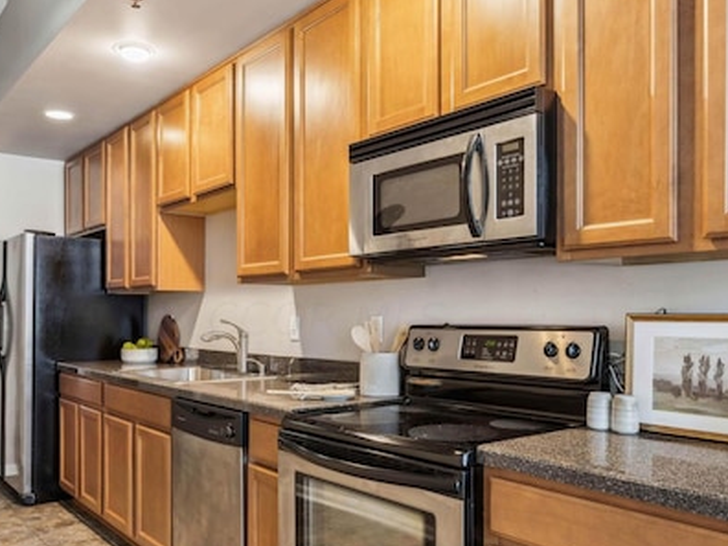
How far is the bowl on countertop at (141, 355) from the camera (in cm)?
421.5
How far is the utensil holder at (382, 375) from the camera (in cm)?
251.0
